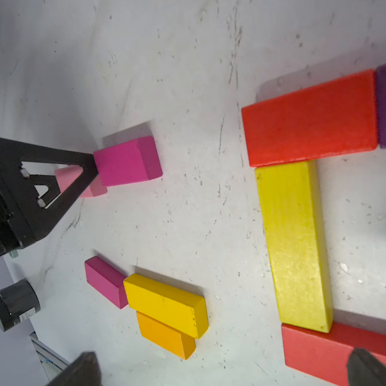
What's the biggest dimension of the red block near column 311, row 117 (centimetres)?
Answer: 5.8cm
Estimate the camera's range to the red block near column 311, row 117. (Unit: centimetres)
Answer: 11.5cm
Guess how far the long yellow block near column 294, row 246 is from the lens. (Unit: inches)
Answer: 5.5in
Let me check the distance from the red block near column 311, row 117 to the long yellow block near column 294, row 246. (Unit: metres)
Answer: 0.060m
